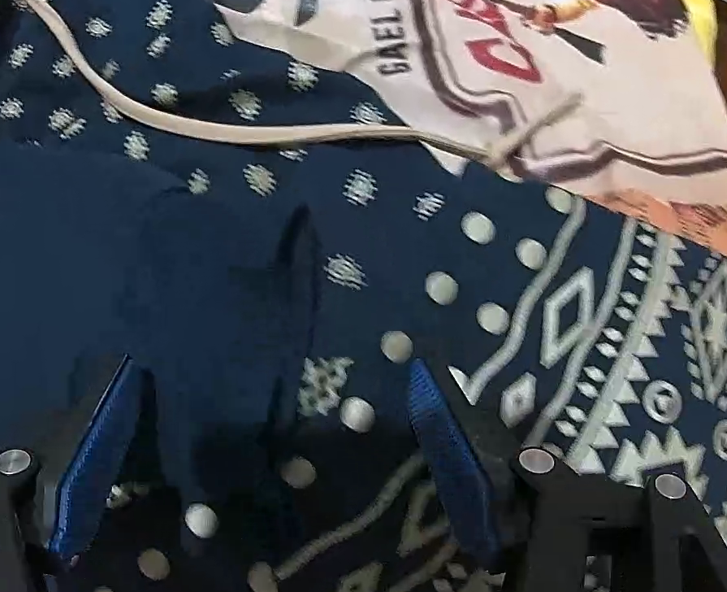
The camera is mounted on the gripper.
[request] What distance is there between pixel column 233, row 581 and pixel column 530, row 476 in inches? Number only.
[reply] 3.1
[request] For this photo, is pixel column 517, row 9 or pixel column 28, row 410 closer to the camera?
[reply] pixel column 28, row 410
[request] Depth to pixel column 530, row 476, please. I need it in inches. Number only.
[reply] 3.1
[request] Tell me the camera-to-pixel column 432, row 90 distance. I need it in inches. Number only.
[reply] 7.1
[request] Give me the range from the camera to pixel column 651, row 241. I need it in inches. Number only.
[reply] 5.4
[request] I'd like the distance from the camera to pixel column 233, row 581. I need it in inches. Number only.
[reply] 4.3
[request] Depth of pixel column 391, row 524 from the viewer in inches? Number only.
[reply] 4.5
